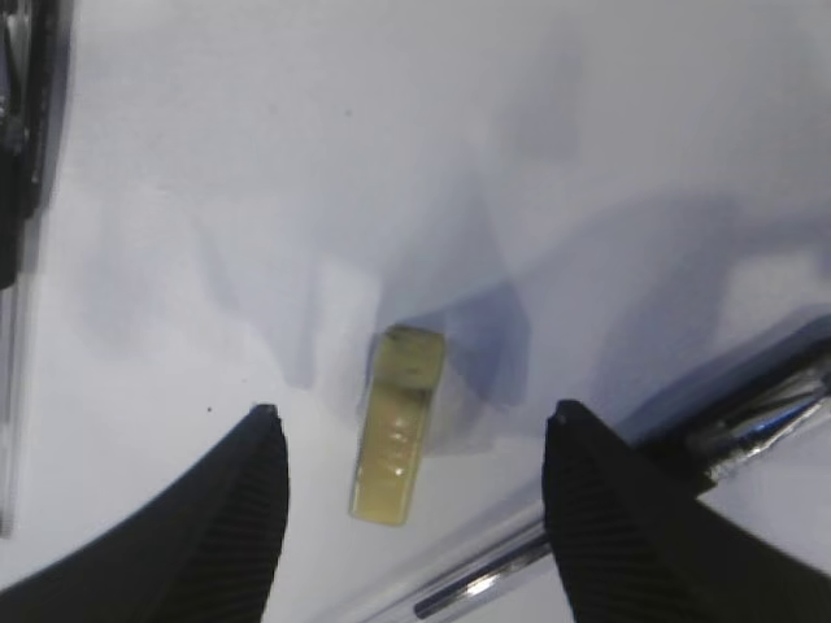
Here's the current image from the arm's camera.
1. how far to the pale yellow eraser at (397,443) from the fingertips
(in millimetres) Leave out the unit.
6
